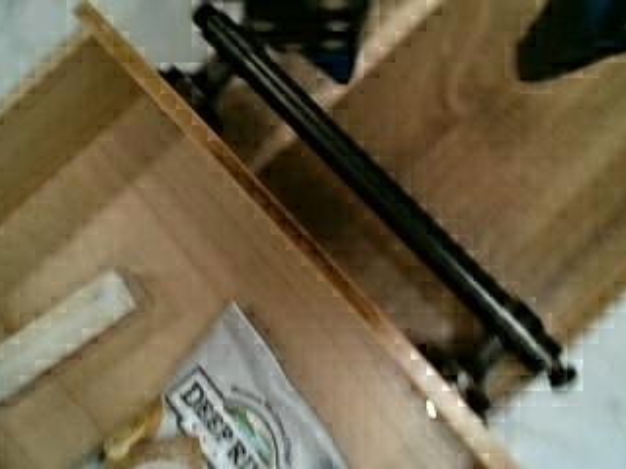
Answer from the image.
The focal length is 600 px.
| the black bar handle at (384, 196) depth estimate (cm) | 34 |
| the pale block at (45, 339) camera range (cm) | 38 |
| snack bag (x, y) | (237, 419) |
